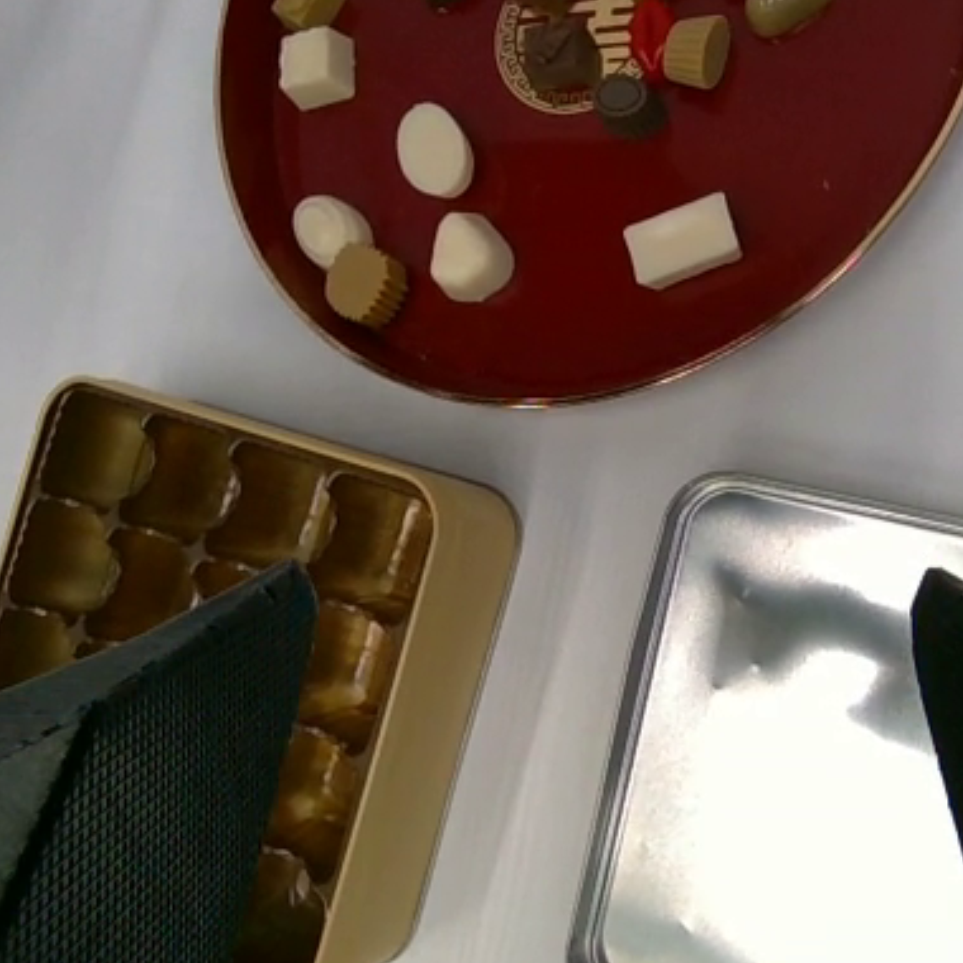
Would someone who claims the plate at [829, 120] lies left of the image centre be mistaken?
yes
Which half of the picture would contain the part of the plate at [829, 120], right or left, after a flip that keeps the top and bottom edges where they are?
left
